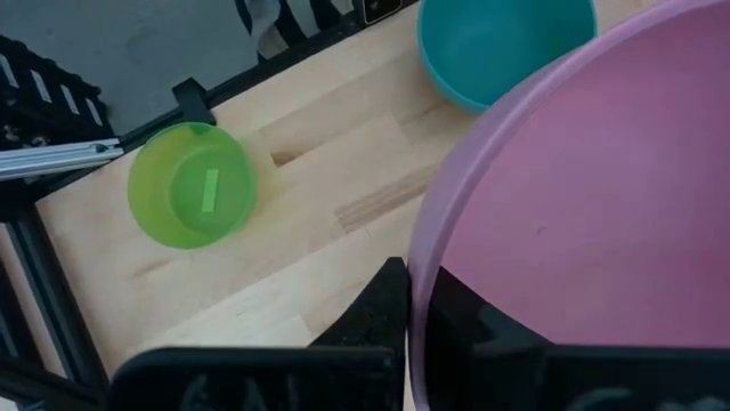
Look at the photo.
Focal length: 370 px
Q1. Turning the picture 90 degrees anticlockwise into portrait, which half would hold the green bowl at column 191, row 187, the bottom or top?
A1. bottom

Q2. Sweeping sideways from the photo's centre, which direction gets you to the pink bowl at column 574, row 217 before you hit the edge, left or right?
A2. right

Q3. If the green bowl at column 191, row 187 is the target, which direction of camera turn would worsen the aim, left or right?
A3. right

